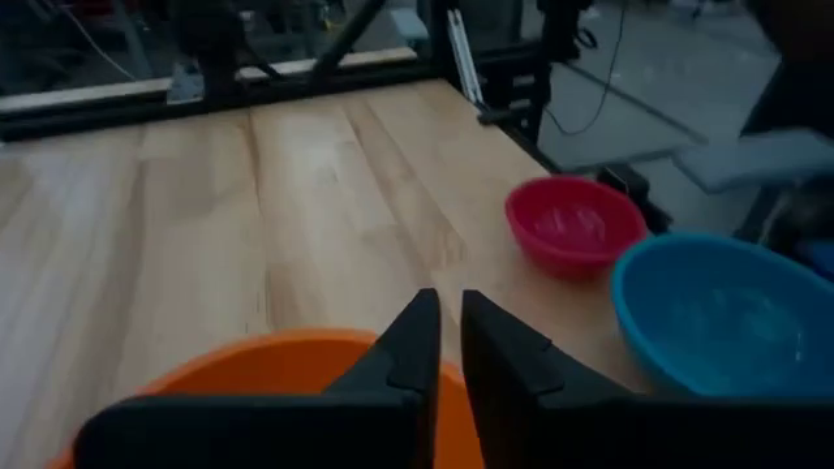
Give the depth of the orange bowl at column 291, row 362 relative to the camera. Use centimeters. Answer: I'd estimate 22.5 centimetres.
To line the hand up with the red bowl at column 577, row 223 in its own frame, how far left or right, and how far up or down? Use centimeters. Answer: Shift 13.8 centimetres right and 6.7 centimetres down.
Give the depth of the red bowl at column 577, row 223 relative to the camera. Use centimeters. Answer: I'd estimate 39.8 centimetres.
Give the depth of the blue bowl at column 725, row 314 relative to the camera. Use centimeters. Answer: I'd estimate 31.0 centimetres.
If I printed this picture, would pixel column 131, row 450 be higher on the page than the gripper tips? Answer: No.
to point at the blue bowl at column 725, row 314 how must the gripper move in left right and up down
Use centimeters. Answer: 21.6 centimetres right and 10.4 centimetres down, roughly.
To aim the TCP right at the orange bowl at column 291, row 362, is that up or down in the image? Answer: Down, in the image.
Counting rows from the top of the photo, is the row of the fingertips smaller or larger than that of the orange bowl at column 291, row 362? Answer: The row number is smaller for the fingertips.
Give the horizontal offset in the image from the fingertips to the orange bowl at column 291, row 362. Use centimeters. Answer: For the orange bowl at column 291, row 362: 8.0 centimetres left.
